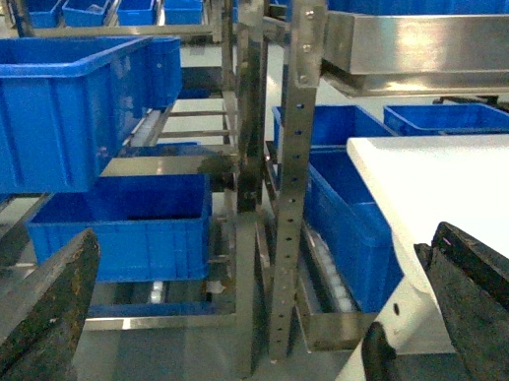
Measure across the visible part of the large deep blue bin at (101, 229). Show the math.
Real span ≈ 41.1 cm
Edge pixels: (30, 232), (208, 226)
Span in the image = √((208 - 30)² + (232 - 226)²) = 178 px
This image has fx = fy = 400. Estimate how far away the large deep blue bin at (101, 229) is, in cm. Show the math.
Depth = focal length · real span / span in the image = 400 · 41.1 / 178 = 92.4 cm
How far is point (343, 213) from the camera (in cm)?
80.9
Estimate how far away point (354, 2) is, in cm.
72.6
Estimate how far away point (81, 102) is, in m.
0.491
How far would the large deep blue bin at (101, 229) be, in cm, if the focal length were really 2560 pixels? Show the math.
Depth = focal length · real span / span in the image = 2560 · 41.1 / 178 = 591.1 cm
